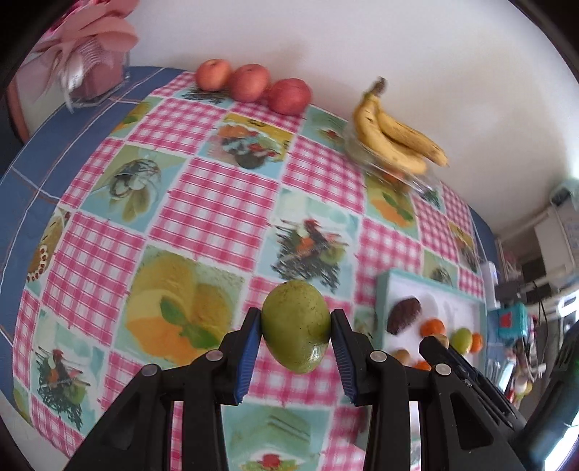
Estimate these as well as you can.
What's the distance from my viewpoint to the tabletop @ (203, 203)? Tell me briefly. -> Looks like 237 millimeters.
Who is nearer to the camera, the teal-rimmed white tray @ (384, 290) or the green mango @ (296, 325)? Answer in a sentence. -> The green mango is nearer.
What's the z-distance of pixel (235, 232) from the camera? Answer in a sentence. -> It's 238 millimeters away.
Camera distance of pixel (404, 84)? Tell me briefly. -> Depth: 299 millimeters.
